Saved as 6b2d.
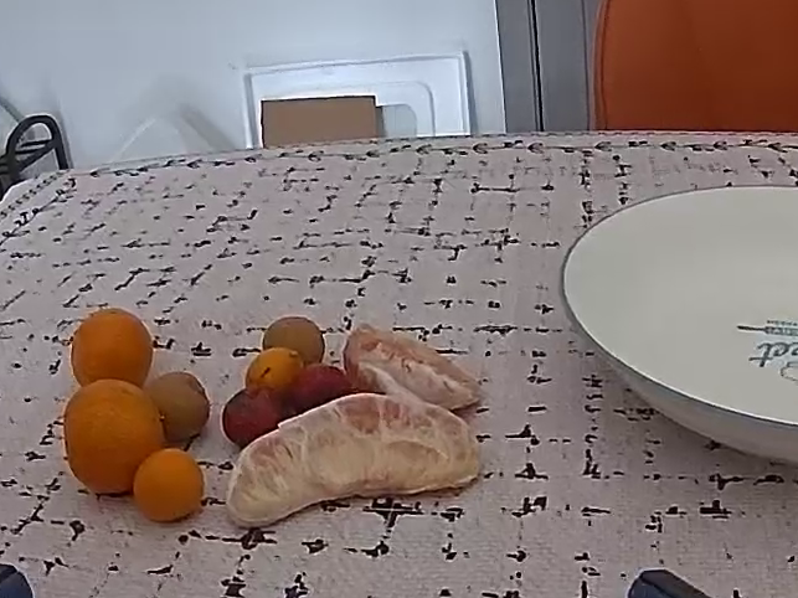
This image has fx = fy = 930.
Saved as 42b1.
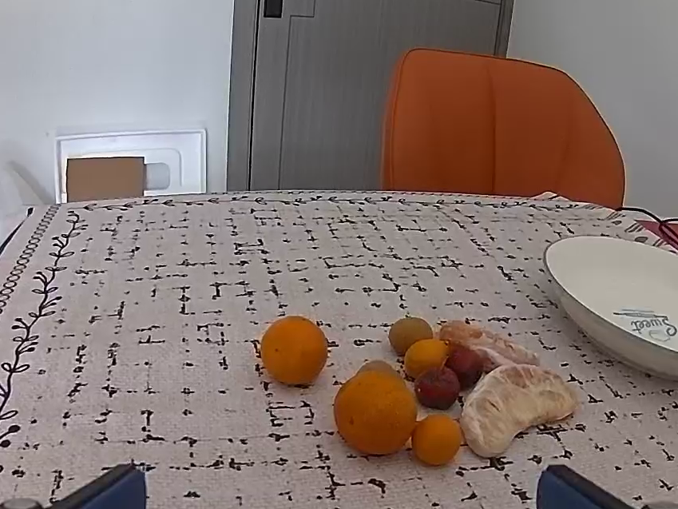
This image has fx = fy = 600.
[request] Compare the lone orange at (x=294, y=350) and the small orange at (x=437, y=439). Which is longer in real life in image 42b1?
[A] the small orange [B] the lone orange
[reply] [B] the lone orange
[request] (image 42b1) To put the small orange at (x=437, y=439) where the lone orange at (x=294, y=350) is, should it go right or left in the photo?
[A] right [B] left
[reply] [B] left
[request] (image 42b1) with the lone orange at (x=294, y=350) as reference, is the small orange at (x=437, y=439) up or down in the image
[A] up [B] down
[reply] [B] down
